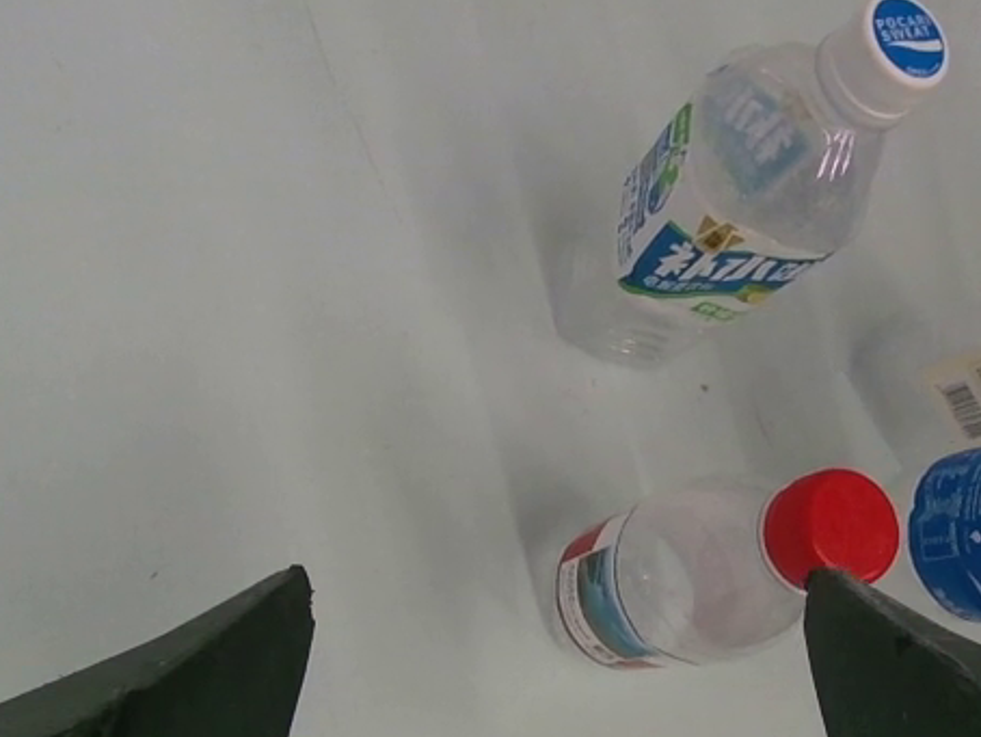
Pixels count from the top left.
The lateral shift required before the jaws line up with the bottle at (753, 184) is 6.2cm right.
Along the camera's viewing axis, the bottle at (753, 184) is 26.4cm out.
